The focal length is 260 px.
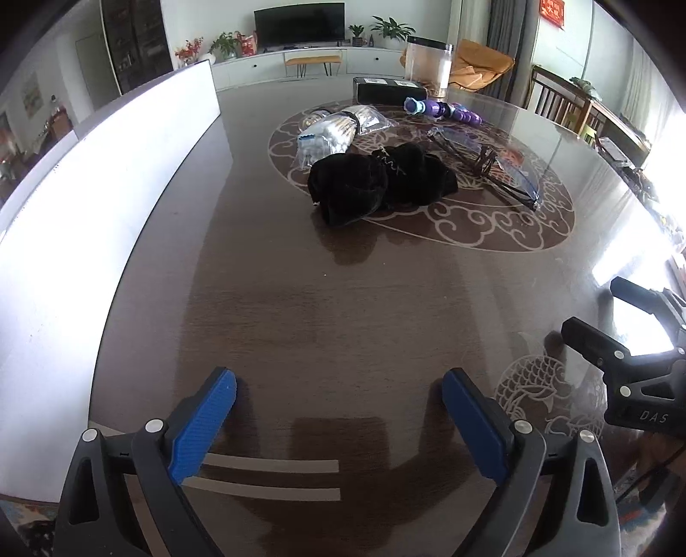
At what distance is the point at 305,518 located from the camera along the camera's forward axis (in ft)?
0.279

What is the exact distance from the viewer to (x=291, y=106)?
12.08 inches

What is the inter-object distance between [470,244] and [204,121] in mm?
355

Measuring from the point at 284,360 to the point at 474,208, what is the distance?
0.590 ft

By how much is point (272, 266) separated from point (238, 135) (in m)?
0.219

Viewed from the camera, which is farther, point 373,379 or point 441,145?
point 441,145

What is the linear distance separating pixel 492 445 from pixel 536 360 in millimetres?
89

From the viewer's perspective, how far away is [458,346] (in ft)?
0.413

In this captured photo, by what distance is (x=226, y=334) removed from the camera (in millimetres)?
131

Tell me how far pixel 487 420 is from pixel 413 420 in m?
0.043

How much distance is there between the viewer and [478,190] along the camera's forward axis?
0.643 ft

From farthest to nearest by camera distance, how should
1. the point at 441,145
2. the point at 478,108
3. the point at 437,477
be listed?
1. the point at 478,108
2. the point at 441,145
3. the point at 437,477

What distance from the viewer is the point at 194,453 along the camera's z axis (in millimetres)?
67

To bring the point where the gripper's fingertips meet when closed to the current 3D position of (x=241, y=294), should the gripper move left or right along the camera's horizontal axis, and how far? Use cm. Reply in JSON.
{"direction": "left", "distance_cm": 5.3}

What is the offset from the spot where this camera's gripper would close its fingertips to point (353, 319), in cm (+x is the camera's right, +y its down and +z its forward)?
(0.9, -2.3, 0.5)

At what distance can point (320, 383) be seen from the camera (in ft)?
0.389

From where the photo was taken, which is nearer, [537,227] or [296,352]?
[296,352]

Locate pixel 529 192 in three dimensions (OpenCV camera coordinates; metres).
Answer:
(0.190, -0.103, 0.193)

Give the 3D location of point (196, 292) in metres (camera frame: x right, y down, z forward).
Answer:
(-0.085, -0.003, 0.145)

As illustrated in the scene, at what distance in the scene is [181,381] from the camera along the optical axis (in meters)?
0.117

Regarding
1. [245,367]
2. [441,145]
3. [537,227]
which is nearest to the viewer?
[245,367]

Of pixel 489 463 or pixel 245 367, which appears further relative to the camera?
pixel 245 367

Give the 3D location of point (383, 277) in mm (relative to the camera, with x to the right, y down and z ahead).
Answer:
(27, -12, 149)

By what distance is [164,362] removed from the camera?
0.122 metres

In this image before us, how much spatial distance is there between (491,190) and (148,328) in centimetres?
29.2

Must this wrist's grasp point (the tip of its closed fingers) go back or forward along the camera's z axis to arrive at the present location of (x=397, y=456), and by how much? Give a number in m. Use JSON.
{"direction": "back", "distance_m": 0.031}

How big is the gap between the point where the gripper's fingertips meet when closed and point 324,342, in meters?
0.014
